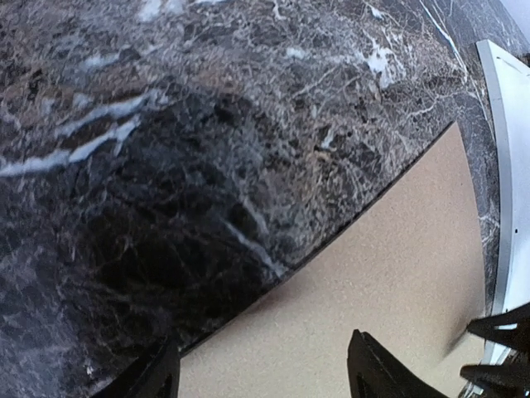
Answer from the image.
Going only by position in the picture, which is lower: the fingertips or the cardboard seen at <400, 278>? the fingertips
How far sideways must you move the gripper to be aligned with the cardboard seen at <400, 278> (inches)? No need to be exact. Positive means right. 3
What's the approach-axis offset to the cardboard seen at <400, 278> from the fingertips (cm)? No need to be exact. 5
